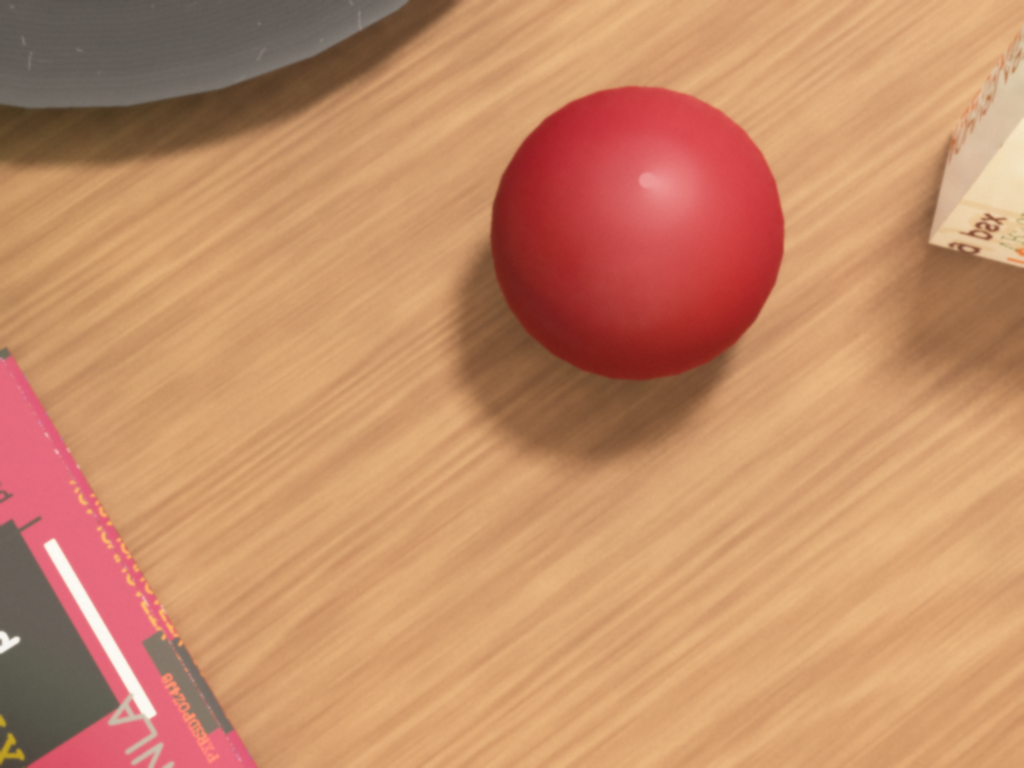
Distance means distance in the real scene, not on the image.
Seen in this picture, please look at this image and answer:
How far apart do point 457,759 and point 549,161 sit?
11.8cm

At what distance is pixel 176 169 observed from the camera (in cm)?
33.6

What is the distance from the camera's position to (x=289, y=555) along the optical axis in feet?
1.03

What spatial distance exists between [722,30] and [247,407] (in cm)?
13.3

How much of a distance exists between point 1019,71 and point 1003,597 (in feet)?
0.34

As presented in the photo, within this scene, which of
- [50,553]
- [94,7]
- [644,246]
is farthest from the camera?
[94,7]

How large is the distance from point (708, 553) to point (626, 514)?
0.060 ft

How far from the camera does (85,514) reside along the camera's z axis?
0.30 m

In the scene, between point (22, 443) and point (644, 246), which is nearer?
point (644, 246)

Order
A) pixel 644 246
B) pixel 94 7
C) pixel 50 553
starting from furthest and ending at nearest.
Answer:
pixel 94 7 > pixel 50 553 > pixel 644 246

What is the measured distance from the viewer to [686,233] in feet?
0.90

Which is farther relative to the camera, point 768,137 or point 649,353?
point 768,137

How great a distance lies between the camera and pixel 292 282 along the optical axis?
0.33m

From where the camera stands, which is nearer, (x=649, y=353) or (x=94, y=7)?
(x=649, y=353)

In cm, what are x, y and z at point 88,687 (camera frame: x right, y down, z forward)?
(-8.0, 5.7, 29.4)

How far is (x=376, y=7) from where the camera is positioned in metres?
0.32

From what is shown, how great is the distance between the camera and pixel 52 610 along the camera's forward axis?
11.71 inches

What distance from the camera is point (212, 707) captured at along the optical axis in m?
0.31

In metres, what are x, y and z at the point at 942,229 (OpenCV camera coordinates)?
(0.089, -0.032, 0.321)

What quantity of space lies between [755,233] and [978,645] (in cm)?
9.8

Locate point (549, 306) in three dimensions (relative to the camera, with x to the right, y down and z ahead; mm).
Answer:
(7, -14, 285)

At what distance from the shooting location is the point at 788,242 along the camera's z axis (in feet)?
1.08

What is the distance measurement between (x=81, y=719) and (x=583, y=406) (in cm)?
11.6
